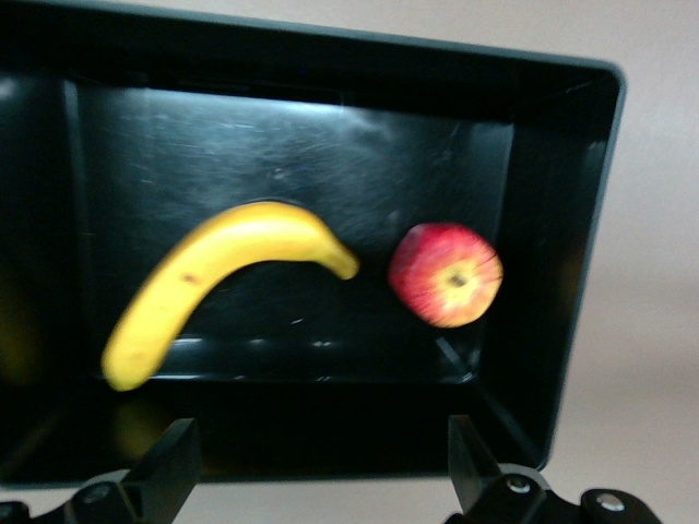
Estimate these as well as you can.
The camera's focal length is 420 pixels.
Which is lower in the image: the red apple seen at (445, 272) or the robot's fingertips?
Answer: the robot's fingertips
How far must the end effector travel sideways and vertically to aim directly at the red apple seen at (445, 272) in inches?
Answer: 2.6 inches to the right; 2.0 inches up
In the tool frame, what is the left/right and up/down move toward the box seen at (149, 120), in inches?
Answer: 4.9 inches to the left; 5.8 inches up
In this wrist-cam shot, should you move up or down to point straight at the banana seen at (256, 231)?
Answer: up
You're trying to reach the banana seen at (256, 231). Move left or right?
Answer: left
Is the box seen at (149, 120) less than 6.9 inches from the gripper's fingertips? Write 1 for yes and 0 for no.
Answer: 0
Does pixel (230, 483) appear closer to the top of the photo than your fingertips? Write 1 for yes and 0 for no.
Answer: 0
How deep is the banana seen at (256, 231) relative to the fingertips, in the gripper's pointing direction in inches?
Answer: 4.4 inches
